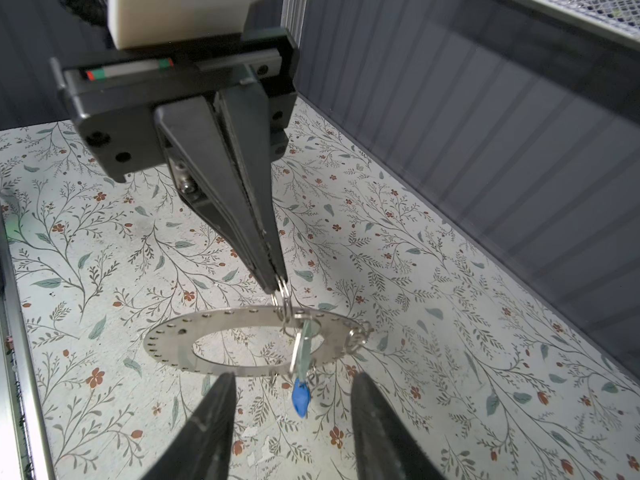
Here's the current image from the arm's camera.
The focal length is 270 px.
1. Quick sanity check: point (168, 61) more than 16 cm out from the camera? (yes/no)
No
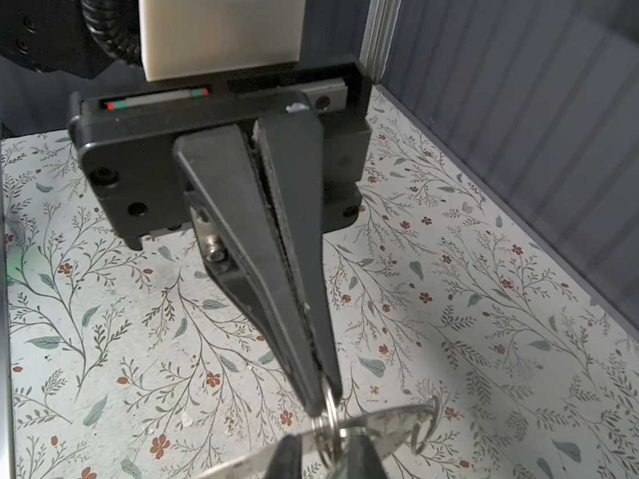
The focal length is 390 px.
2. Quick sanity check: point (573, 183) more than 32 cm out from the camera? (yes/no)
Yes
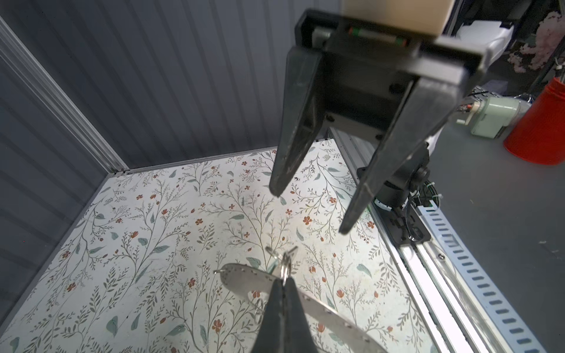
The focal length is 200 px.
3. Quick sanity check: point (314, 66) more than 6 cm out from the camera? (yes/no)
Yes
